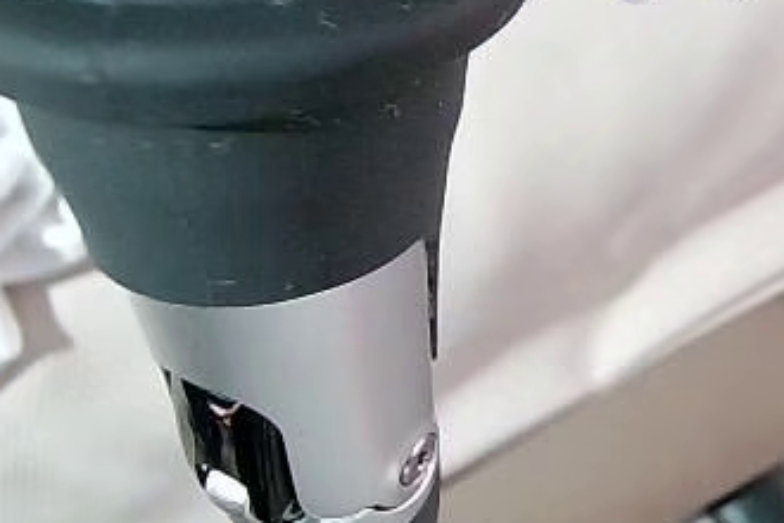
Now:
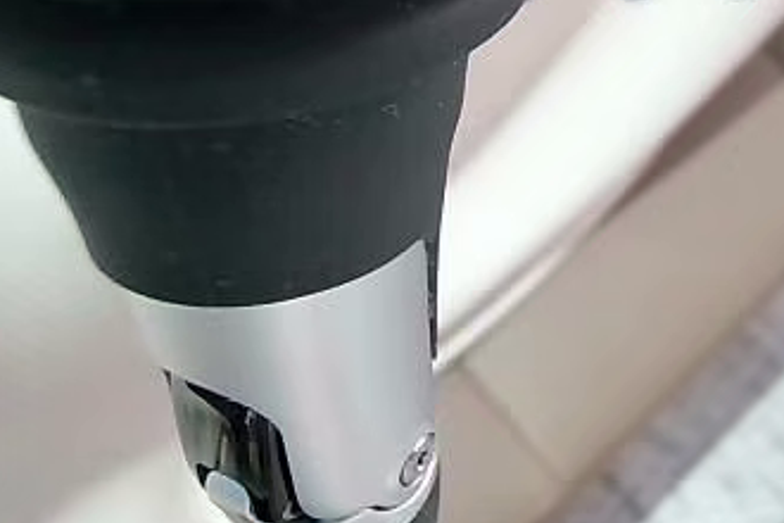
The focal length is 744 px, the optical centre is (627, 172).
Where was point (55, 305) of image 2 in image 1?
[598, 226]
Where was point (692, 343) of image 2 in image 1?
out of view
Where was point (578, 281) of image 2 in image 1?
out of view
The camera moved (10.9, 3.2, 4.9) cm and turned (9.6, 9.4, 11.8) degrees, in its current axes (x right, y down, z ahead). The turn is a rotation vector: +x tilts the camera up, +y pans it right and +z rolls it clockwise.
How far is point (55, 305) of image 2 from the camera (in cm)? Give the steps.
Same point in image 1: (598, 226)
Lens distortion: small
Corrected for the turn = (598, 226) rotated by (-9.6, -9.4, -11.8) degrees = (497, 374)
Parallax in x = 497 - 55 = 442 px
Pixels from centre = 497 - 627 = -130 px
Depth = (focal length * move right - pixels from centre * move ahead) / parallax = (744 * 10.9 - (-130) * 4.9) / 442 = (8109.6 - (-637)) / 442 = 8746.6 / 442 = 19.8 cm
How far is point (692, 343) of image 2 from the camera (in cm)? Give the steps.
Same point in image 1: out of view, so can't triangulate
Depth by eye ≈ 33.9 cm
